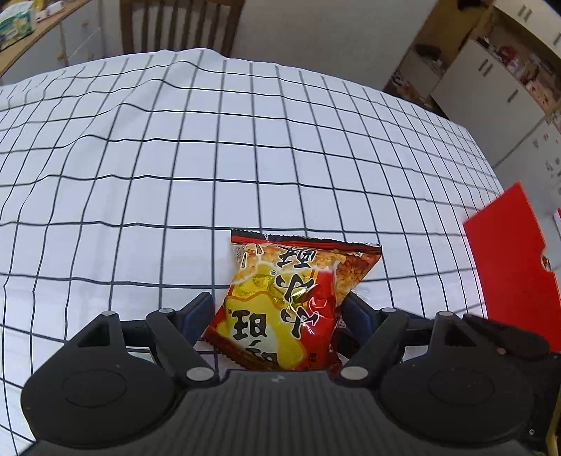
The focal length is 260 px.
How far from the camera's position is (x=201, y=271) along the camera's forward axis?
179 mm

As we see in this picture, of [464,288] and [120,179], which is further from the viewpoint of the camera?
[464,288]

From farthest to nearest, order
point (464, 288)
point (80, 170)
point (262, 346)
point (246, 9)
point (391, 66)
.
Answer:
point (391, 66) > point (246, 9) > point (464, 288) > point (80, 170) > point (262, 346)

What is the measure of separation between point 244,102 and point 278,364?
268 millimetres

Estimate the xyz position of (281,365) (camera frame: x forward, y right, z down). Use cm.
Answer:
(11.1, 0.2, 6.1)

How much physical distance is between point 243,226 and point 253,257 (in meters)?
0.069

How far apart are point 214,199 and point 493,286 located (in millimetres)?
324

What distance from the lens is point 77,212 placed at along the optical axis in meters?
0.167

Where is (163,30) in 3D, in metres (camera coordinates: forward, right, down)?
(0.643, -0.401, -0.709)

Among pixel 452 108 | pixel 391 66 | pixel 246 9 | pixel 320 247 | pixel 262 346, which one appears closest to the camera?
pixel 262 346

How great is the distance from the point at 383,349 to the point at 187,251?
0.151 meters

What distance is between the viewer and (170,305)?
16.2cm

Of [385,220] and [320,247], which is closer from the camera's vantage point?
[320,247]

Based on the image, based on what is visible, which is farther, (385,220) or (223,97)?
(223,97)

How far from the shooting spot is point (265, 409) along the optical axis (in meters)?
0.048

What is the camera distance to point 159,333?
77 mm

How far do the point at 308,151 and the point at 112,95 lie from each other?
0.240m

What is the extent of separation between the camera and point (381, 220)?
0.805 ft

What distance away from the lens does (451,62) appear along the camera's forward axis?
5.371 ft

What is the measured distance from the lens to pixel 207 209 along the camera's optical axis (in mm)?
201

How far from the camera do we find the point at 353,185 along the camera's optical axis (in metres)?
0.256

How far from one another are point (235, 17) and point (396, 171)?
0.709 meters

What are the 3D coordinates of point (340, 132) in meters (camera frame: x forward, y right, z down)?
(0.292, 0.075, -0.122)
